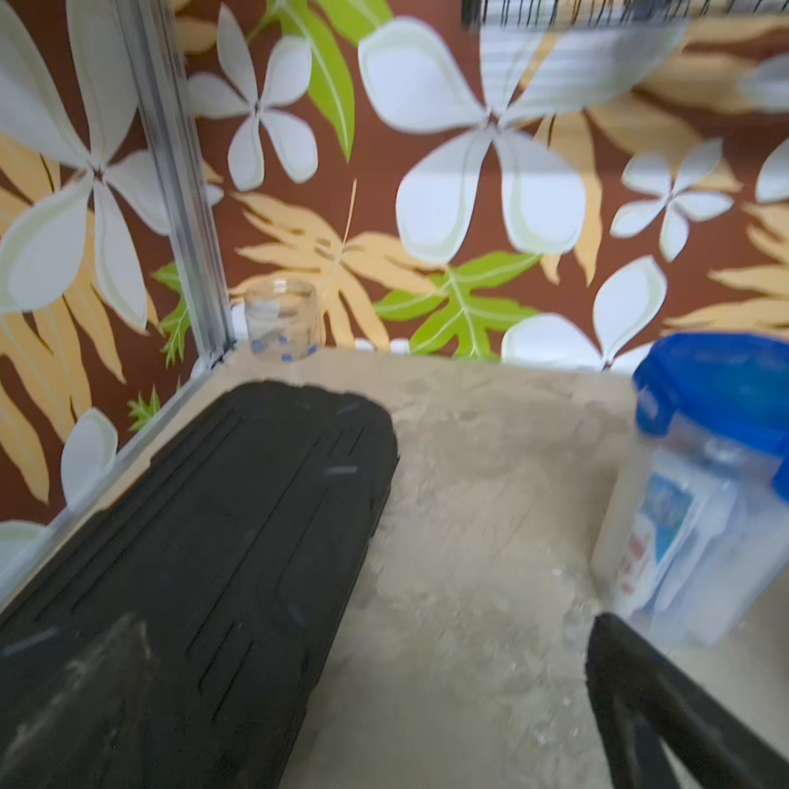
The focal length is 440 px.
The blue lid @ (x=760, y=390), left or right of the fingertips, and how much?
right 156 mm
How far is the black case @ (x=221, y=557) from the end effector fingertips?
roughly 141 mm
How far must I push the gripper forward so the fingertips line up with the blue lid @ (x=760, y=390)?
roughly 95 mm
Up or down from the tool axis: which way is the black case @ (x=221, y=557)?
down
